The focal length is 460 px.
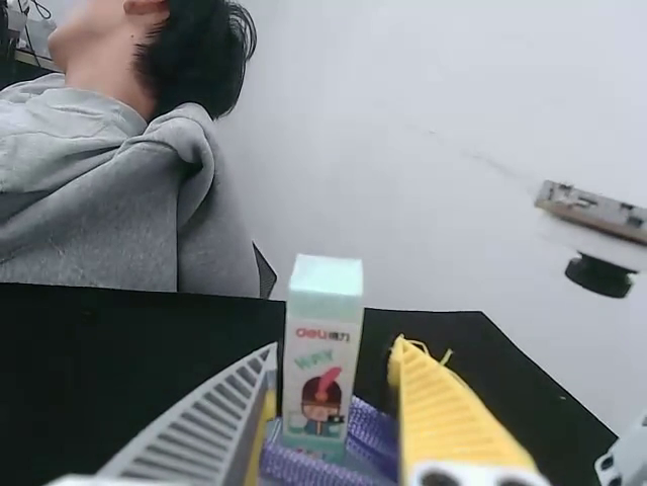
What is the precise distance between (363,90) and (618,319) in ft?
2.116

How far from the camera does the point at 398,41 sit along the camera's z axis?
0.924 meters

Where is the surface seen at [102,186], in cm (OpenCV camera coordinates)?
(-19.8, -4.8, 43.8)

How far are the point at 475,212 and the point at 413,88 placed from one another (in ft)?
0.921

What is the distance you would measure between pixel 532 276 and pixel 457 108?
0.316m

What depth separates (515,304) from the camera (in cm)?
71.1

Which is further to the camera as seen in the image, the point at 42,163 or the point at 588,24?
the point at 588,24

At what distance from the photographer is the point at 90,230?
44.6 cm

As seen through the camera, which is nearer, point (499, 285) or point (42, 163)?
point (42, 163)

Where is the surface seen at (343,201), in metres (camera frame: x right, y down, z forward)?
(0.070, -0.080, 1.021)

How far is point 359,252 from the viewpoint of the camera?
3.192ft

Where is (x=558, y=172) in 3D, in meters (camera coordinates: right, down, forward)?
(0.358, -0.095, 0.670)

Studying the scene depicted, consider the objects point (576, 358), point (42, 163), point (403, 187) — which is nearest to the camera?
point (42, 163)

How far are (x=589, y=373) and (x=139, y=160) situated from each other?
2.056 feet

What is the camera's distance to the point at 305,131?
1.140 metres

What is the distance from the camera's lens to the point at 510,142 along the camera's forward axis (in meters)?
0.730

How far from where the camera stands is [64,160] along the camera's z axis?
446 mm

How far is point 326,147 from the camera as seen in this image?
1079 mm

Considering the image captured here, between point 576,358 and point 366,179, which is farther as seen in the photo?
point 366,179

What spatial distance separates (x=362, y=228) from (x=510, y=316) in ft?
1.159

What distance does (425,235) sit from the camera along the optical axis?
33.31 inches

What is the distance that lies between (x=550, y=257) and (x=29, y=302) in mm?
653

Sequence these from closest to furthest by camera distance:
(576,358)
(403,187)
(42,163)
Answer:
(42,163)
(576,358)
(403,187)
